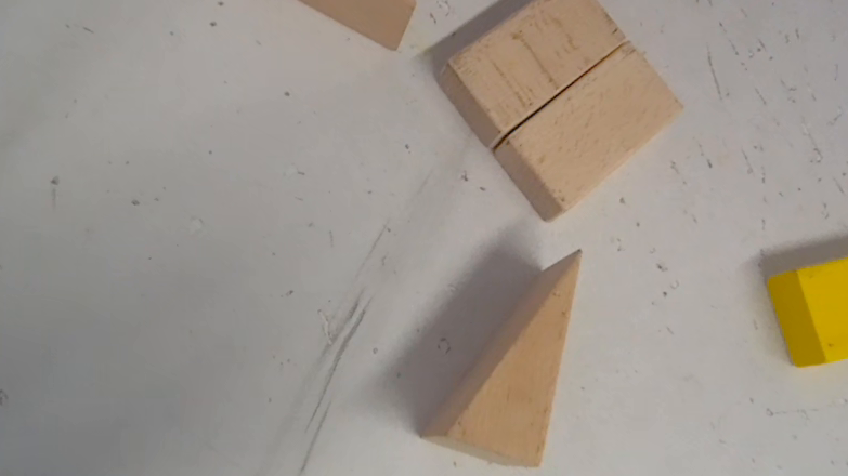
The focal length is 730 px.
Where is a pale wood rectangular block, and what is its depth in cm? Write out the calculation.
Position in the image: (615, 108)
Opposite edges: (519, 187), (658, 76)
Span in pixels = sqrt((658 - 519)**2 + (187 - 76)**2) = 178 px
True span ~ 6.1 cm
Depth = focal length * true span / span in pixels = 730 * 6.1 / 178 = 25.0 cm
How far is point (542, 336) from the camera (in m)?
0.202
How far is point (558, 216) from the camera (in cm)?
24.3
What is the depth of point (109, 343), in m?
0.209
